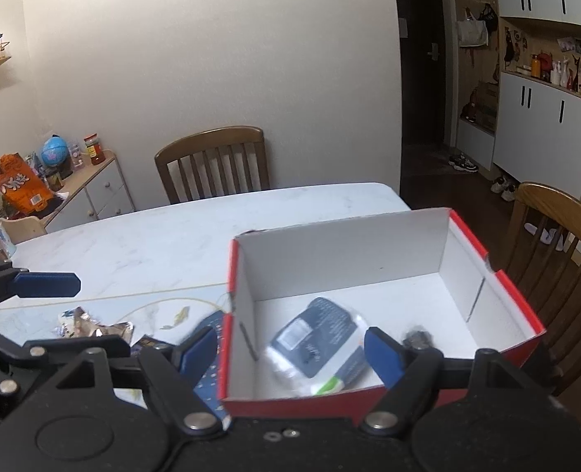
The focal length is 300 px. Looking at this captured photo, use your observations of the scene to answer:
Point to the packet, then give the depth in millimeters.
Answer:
(320, 346), 285 millimeters

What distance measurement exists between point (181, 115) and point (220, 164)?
26.9 centimetres

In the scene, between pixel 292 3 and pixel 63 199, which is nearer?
pixel 63 199

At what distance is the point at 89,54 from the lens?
91.9 cm

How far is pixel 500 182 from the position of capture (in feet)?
6.559

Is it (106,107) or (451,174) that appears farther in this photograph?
(451,174)

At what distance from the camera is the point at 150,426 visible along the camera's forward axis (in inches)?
1.89

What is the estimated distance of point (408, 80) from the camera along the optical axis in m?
2.456

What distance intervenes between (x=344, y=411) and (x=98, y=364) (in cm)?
18.8

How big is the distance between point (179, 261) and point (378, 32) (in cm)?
112.1

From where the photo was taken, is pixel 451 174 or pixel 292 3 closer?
pixel 292 3

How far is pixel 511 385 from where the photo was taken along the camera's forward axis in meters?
0.061

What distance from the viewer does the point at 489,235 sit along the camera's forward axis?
1635 millimetres

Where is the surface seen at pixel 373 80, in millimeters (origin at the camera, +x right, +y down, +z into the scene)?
(333, -638, 1108)

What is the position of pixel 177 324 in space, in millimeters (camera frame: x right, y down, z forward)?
(-155, 120, 390)

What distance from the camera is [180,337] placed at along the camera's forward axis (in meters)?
0.372

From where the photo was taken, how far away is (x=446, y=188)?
2.166 m

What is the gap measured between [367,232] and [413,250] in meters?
0.076
